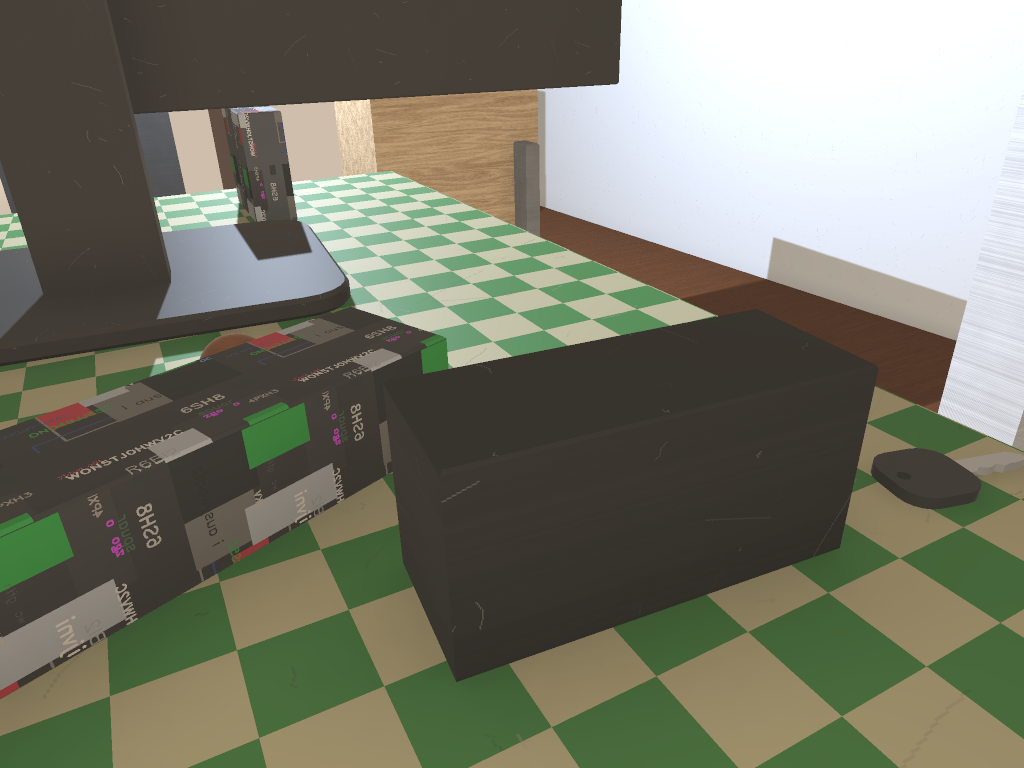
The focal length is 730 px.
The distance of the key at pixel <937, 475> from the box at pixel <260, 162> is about 44.1 centimeters.
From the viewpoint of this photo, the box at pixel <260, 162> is 49.3 centimeters away.
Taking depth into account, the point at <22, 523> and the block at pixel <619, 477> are 11.8 centimeters apart.
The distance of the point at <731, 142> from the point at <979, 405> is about 201.4 centimeters.
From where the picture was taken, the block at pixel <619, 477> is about 14.6 centimeters away.
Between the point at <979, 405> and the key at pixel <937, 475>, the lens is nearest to the key at pixel <937, 475>.
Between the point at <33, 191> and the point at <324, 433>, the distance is 23.0 centimeters.
